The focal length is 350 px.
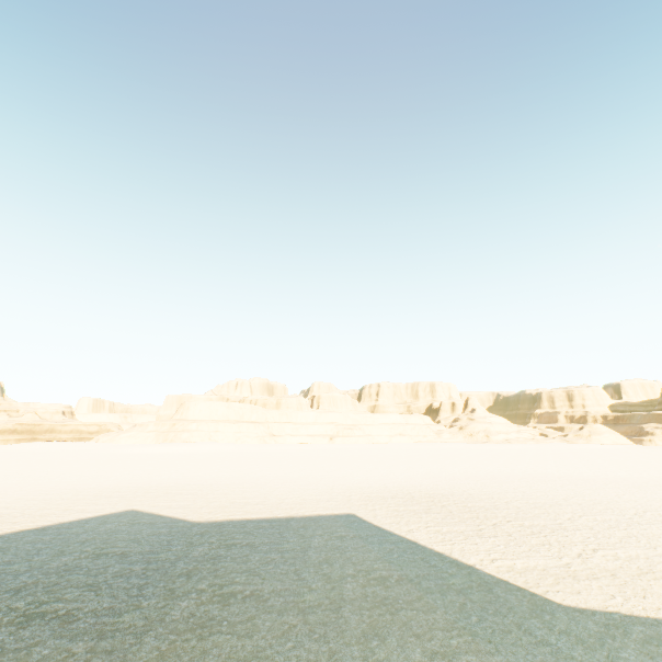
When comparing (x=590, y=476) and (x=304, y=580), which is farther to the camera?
(x=590, y=476)

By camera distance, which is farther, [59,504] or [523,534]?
[59,504]

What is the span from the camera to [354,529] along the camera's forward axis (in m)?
13.0

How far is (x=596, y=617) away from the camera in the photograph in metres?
6.94

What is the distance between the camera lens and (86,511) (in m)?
15.8

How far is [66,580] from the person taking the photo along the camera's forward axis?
851cm

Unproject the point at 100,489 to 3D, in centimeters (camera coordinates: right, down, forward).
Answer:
(-1443, 1005, 2155)

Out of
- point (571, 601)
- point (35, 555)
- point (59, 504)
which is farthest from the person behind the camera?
point (59, 504)

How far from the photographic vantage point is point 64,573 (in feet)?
29.2

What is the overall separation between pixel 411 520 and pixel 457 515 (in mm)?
2350

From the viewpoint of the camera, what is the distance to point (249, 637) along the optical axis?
620 centimetres

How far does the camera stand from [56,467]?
3377 centimetres

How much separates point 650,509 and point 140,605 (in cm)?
2174

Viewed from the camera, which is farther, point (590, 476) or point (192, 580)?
point (590, 476)

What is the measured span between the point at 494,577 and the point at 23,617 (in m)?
10.5

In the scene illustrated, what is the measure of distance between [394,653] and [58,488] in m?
24.9

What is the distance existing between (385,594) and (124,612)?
5556 mm

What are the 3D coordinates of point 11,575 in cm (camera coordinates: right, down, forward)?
(-818, 633, 875)

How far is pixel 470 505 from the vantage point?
680 inches

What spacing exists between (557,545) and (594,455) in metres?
54.3

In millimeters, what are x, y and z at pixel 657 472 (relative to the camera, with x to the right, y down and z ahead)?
(29096, 12913, 31210)

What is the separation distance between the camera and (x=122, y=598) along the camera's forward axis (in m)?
7.58

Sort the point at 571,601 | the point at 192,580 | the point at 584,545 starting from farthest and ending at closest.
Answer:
the point at 584,545, the point at 192,580, the point at 571,601
